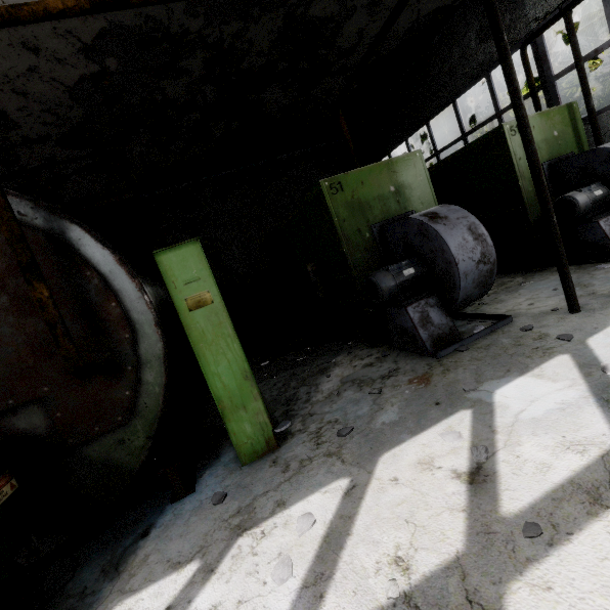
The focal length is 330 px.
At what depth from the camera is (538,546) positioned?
177 cm

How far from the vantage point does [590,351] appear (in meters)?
3.36

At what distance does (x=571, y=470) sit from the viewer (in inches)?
84.0

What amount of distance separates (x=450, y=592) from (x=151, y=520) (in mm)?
2776

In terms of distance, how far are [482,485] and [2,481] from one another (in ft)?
11.7

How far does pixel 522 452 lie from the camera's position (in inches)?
94.8

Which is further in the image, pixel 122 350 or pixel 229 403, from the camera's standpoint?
pixel 229 403

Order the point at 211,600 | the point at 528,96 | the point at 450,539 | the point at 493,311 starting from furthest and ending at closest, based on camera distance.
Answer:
the point at 528,96 → the point at 493,311 → the point at 211,600 → the point at 450,539

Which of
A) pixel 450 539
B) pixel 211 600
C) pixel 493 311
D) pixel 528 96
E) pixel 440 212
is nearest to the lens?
pixel 450 539

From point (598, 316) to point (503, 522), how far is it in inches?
131

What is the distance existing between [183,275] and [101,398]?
1.41m

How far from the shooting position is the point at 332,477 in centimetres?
287

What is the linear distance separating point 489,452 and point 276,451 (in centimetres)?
209

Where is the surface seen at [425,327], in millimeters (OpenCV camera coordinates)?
(1693, 309, 4670)

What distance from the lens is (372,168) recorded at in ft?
18.4

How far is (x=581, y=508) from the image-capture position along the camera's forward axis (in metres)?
1.88

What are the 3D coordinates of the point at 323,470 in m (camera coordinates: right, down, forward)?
(0.17, 1.52, 3.01)

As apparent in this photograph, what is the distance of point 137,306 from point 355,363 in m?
3.44

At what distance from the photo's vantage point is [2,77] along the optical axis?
230 inches

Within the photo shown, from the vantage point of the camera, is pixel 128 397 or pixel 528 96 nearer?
pixel 128 397

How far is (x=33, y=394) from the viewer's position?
294 centimetres

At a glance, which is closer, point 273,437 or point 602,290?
point 273,437

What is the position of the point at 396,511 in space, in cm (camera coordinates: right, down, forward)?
(63, 143, 229)
